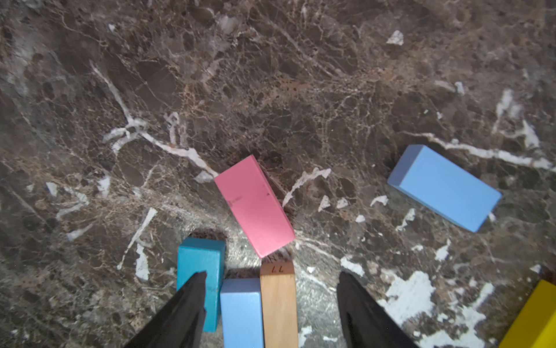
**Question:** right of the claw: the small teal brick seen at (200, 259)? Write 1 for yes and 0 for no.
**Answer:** 0

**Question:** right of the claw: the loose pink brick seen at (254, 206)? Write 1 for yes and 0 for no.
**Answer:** 0

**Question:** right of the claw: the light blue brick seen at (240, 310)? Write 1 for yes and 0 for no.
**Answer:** 0

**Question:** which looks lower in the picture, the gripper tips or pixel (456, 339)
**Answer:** pixel (456, 339)

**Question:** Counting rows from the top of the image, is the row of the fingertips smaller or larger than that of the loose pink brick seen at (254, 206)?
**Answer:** larger

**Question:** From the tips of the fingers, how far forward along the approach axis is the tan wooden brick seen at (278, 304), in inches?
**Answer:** around 0.8 in

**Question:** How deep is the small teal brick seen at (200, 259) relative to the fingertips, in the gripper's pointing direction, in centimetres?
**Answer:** around 3.2 cm

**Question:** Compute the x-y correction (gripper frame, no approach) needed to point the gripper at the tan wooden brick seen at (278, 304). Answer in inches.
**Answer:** right by 0.2 in; down by 2.0 in

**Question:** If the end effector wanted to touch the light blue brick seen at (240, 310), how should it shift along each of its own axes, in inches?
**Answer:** left by 0.9 in; down by 2.2 in; forward by 0.8 in

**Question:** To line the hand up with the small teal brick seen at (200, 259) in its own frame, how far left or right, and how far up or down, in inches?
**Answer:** left by 1.9 in; down by 0.9 in

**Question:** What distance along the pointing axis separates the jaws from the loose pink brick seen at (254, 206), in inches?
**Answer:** around 1.7 in

